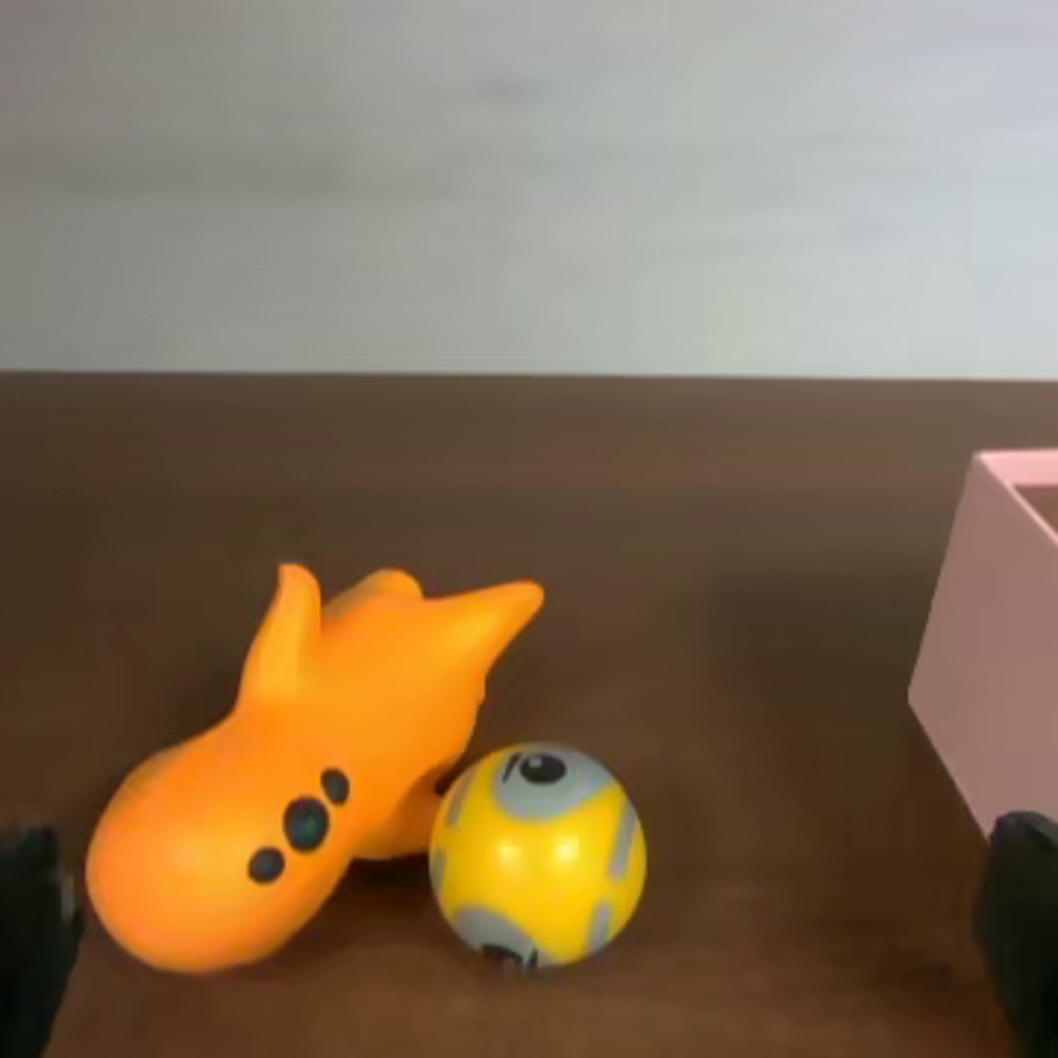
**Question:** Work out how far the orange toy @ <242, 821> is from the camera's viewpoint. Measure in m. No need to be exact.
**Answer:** Around 0.24 m

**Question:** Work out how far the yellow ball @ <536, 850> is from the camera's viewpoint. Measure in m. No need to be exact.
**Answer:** Around 0.23 m

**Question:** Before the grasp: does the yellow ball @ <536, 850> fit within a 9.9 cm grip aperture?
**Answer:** Yes

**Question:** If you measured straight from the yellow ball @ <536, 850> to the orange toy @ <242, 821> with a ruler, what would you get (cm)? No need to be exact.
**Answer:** Around 7 cm

